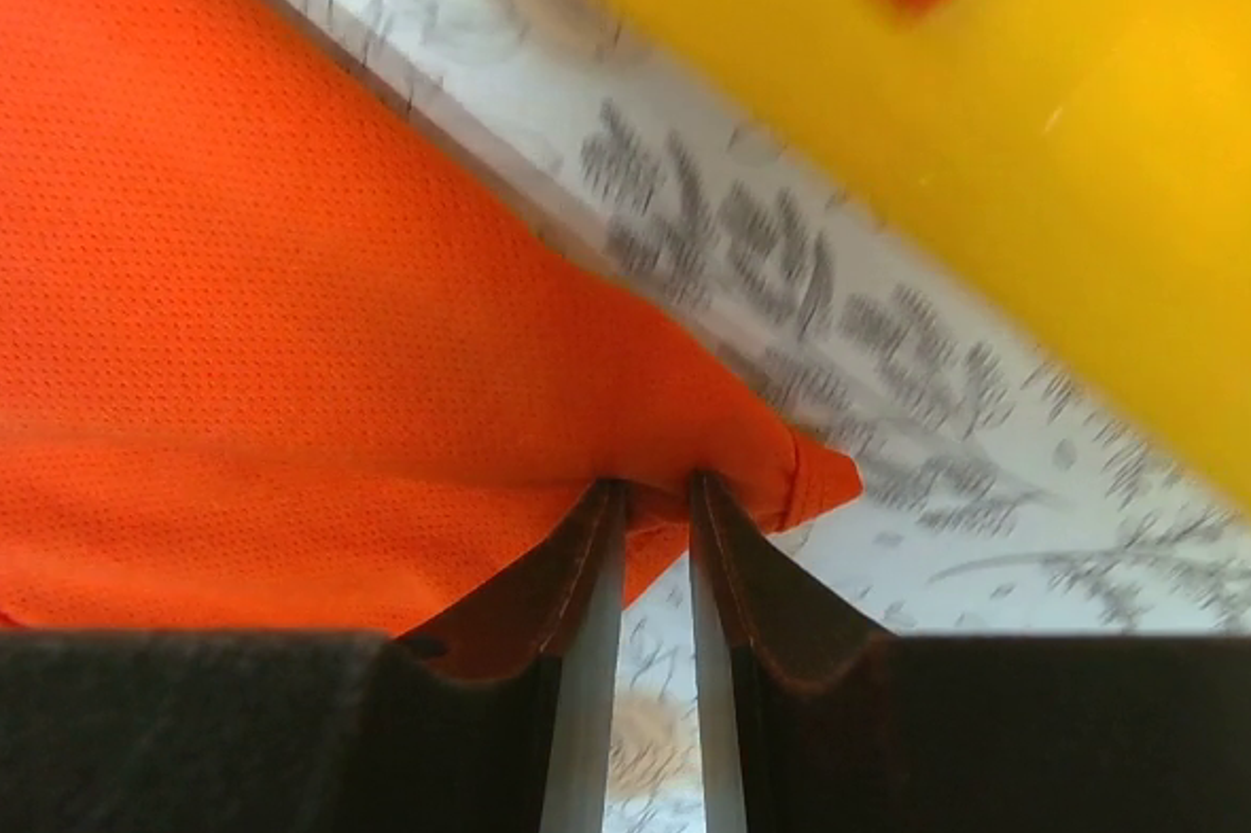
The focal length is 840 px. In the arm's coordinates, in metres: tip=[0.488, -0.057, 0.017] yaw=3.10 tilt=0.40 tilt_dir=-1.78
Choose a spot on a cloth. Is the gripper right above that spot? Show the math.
Cloth: pixel (297, 388)
Spot straight below the gripper: (656, 489)
Offset right in the picture ≈ -0.057 m
Offset up in the picture ≈ 0.025 m
Picture right, in the arm's axes = (cos(yaw), sin(yaw)) = (cos(3.10), sin(3.10)) = (-0.999, 0.042)
Picture up, in the arm's axes = (-sin(yaw), cos(yaw)) = (-0.042, -0.999)
Move = offset right × picture right + offset up × picture up = -0.057 × (-0.999, 0.042) + 0.025 × (-0.042, -0.999) = (0.056, -0.027) m
New position = tip + move = (0.488, -0.057) + (0.056, -0.027) = (0.544, -0.084) m
Length of the move = √(0.056² + (-0.027)²) = 0.062 m
Lined up (within 0.02 m)? 0.062 ≥ 0.02, so no
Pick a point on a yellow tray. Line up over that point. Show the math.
Yellow tray: pixel (1103, 130)
Spot straight below the gripper: (656, 489)
Offset right in the picture ≈ 0.068 m
Offset up in the picture ≈ 0.063 m
Picture right, in the arm's axes = (cos(yaw), sin(yaw)) = (cos(3.10), sin(3.10)) = (-0.999, 0.042)
Picture up, in the arm's axes = (-sin(yaw), cos(yaw)) = (-0.042, -0.999)
Move = offset right × picture right + offset up × picture up = 0.068 × (-0.999, 0.042) + 0.063 × (-0.042, -0.999) = (-0.071, -0.060) m
New position = tip + move = (0.488, -0.057) + (-0.071, -0.060) = (0.417, -0.117) m
Length of the move = √((-0.071)² + (-0.060)²) = 0.093 m
Lined up before the move (within 0.02 m)? 0.093 ≥ 0.02, so no
